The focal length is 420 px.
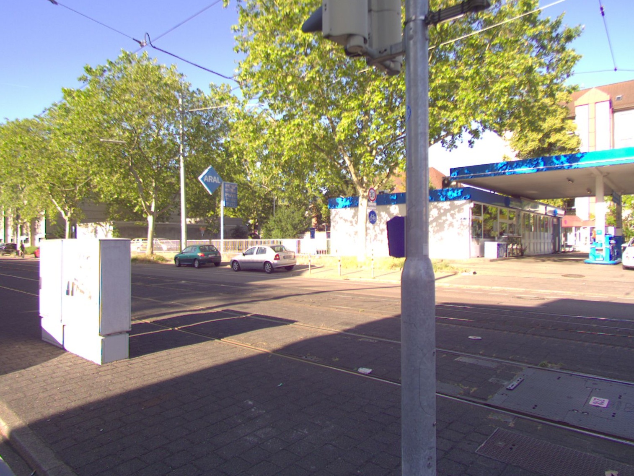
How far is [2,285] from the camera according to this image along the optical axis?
14.0 meters

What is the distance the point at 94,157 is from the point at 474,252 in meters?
25.1

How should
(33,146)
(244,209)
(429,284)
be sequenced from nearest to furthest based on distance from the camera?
(429,284) → (33,146) → (244,209)

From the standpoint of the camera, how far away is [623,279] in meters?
14.9

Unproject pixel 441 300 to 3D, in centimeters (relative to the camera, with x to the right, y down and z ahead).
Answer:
(289, 141, 977)

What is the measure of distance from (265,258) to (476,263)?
1090 cm

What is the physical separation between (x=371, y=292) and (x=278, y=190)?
4770 cm

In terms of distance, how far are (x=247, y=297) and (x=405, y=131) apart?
29.1ft

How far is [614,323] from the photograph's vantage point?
691 cm

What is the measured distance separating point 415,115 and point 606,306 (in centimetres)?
937

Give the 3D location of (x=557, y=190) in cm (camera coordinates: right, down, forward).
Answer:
(1644, -314, 2899)

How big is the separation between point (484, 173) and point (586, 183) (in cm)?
836

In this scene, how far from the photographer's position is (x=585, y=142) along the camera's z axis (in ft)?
166

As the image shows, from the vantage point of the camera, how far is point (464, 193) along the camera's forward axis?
75.3 feet

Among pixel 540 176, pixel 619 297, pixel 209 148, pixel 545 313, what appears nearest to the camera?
pixel 545 313

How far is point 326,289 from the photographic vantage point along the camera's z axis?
12.7 metres

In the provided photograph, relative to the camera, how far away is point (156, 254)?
36.5 metres

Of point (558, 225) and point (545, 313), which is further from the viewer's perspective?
point (558, 225)

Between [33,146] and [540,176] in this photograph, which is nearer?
[540,176]

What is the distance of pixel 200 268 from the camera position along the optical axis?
2563cm

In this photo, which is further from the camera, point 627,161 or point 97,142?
point 97,142

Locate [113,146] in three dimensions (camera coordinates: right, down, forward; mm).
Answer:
(-14196, -6143, 28681)

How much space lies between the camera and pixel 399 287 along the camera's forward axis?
14.0 m
